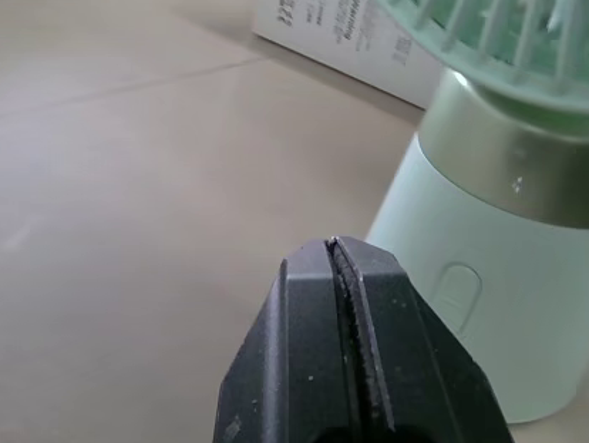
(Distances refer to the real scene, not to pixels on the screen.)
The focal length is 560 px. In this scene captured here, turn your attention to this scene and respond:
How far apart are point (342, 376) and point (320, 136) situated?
0.23 metres

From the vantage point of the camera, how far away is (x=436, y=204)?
15.0 cm

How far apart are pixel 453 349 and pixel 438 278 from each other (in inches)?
3.48

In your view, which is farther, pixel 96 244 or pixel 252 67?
pixel 252 67

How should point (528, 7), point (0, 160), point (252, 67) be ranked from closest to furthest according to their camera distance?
1. point (528, 7)
2. point (0, 160)
3. point (252, 67)

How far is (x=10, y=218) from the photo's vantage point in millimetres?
189

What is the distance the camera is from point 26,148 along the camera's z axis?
0.22 m

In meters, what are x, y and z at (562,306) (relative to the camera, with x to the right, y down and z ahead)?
(0.070, 0.022, 0.145)

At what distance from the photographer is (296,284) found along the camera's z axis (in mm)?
74

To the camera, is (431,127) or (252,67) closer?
(431,127)

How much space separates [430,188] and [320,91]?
7.38 inches

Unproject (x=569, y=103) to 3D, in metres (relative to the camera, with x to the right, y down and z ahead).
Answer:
(0.050, -0.021, 0.100)

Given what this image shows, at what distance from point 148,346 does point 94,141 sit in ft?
0.38

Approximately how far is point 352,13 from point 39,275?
24.1 centimetres

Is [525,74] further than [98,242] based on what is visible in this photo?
No

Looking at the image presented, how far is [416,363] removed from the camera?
0.06 meters

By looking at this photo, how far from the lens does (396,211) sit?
0.17 m

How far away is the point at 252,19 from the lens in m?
0.41

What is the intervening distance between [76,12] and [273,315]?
1.154 feet

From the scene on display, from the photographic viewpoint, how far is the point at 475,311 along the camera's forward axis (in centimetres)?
14.9

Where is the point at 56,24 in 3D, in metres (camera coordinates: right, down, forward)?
(-0.143, -0.118, 0.335)

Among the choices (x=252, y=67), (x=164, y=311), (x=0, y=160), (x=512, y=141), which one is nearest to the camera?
(x=512, y=141)

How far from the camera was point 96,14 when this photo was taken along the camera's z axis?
0.36 metres
